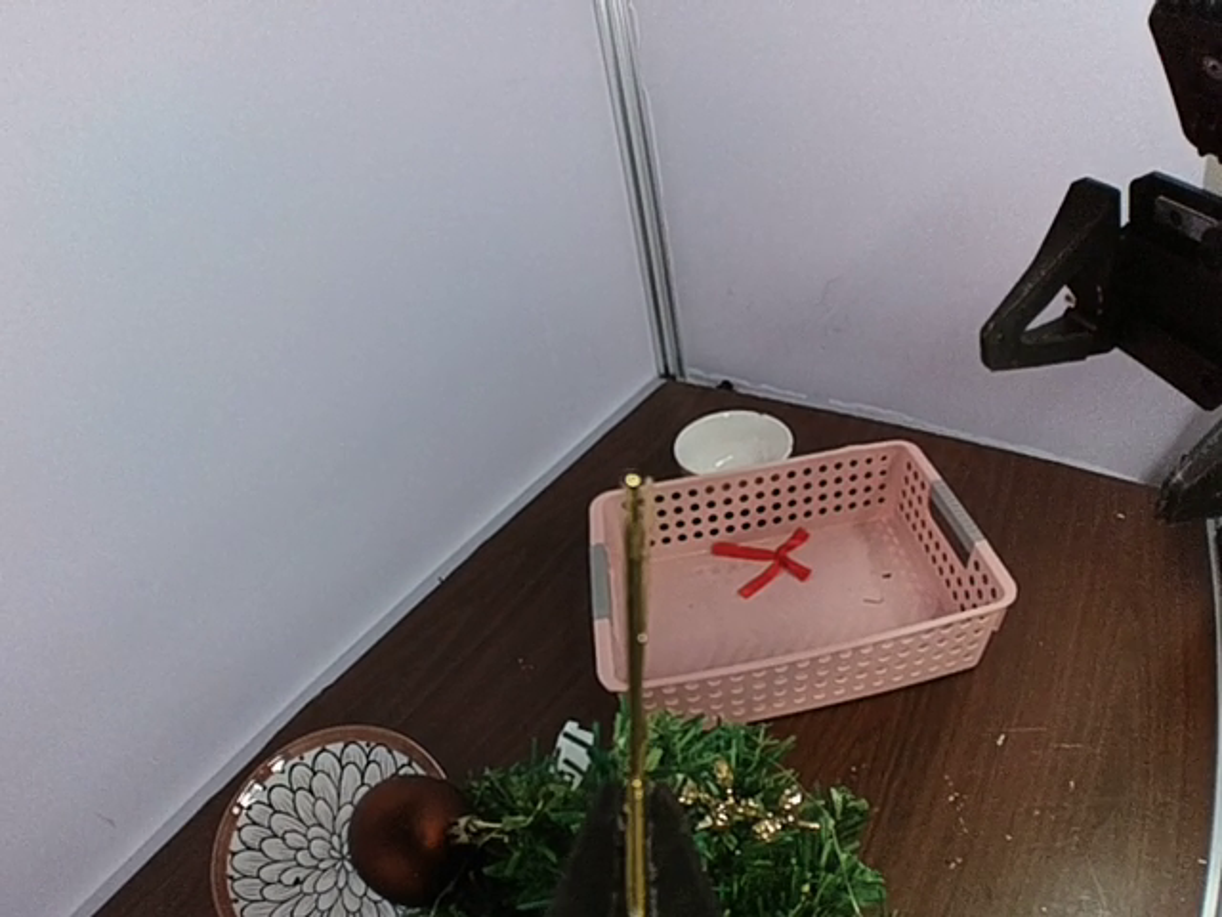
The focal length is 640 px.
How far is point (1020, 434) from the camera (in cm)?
67.0
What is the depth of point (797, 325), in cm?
78.4
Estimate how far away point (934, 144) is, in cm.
55.3
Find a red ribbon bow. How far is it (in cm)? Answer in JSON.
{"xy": [778, 558], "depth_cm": 56.7}
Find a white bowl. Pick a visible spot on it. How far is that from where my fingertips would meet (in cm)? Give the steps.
Where the fingertips would meet: at (634, 811), depth ≈ 9.3 cm
White bowl: at (728, 440), depth ≈ 65.2 cm
Ahead = object depth - fingertip depth = 65.2 - 9.3 = 55.9 cm
Right of the fingertips ≈ 10.2 cm
Down from the fingertips ≈ -9.2 cm
Distance = sqrt(ahead^2 + right^2 + down^2) = sqrt(55.9^2 + 10.2^2 + (-9.2)^2) = 57.6 cm
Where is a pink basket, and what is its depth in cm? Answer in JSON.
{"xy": [905, 597], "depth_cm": 50.6}
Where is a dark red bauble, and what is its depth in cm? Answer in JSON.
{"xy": [401, 845], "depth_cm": 17.5}
